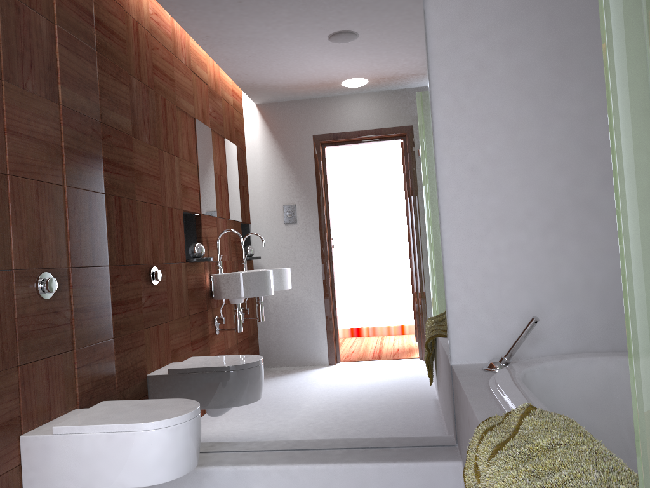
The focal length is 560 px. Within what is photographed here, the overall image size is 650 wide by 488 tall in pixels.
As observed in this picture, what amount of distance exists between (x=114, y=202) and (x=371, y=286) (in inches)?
46.5

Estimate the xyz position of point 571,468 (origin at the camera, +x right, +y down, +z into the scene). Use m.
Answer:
(0.44, 0.40, 1.01)

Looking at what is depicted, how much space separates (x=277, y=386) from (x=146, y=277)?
0.74 m

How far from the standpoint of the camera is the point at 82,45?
239 centimetres

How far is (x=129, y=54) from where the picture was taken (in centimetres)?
248

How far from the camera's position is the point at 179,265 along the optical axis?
2.43m

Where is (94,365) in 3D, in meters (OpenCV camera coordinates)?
(-0.94, 0.49, 2.29)

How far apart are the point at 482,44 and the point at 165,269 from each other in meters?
1.63

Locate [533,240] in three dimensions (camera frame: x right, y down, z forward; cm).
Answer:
(84, -1, 226)

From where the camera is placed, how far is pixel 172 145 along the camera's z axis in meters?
2.44

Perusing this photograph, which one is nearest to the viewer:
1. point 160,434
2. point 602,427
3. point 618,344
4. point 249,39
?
point 160,434

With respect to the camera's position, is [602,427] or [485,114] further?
[485,114]

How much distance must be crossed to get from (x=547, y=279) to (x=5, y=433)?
2012 millimetres

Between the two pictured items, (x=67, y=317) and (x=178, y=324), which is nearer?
(x=67, y=317)

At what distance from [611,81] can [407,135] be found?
71.2 inches

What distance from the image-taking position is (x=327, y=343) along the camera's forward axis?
2343mm

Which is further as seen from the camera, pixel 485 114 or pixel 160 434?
pixel 485 114

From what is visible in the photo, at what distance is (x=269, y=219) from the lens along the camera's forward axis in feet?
7.82

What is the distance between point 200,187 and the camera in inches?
95.4

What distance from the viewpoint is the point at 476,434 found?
1.41 metres

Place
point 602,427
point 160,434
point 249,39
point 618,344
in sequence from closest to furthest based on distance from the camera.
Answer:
point 160,434
point 602,427
point 618,344
point 249,39

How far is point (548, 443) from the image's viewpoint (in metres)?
1.13

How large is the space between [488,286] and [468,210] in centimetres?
32
